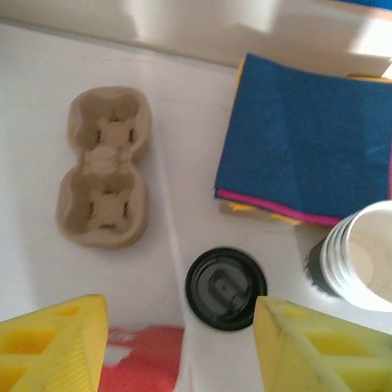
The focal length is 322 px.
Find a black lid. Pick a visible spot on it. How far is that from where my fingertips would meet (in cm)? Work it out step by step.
Where the fingertips would meet: pixel (182, 310), depth ≈ 9.4 cm
Black lid: pixel (227, 288), depth ≈ 36.3 cm
Forward = object depth − fingertip depth = 36.3 − 9.4 = 26.9 cm
Right of the fingertips ≈ 5.5 cm
Down from the fingertips ≈ 7.0 cm
Total distance = √(forward² + right² + down²) = √(26.9² + 5.5² + 7.0²) = 28.3 cm
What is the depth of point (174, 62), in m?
0.527
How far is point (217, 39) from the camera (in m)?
0.491
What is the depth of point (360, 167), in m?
0.380
